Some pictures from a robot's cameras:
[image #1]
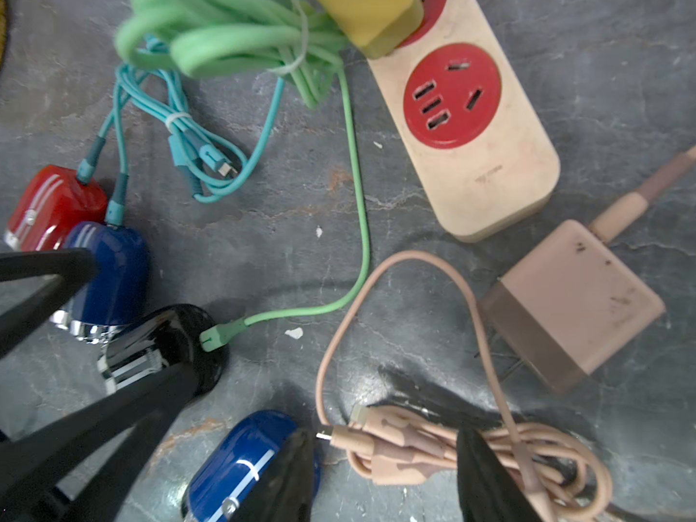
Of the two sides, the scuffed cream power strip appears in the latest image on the right.
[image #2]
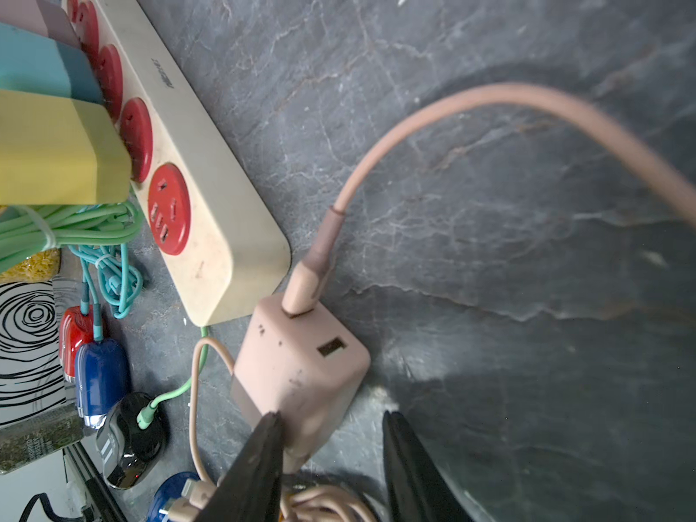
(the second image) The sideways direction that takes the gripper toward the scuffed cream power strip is left.
